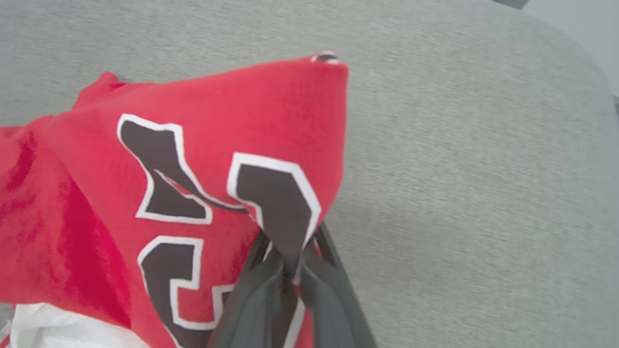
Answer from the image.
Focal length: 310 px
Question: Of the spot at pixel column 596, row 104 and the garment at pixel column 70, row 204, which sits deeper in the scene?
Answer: the spot at pixel column 596, row 104

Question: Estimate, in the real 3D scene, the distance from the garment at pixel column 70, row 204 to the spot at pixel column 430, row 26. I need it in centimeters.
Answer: 30.8 centimeters

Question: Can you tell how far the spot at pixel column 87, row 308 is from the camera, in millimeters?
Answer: 121 millimeters

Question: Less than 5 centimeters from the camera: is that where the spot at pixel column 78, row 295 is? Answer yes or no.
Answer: no

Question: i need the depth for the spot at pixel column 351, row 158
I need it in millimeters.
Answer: 229 millimeters

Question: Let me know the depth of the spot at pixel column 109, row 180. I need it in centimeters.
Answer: 11.1 centimeters

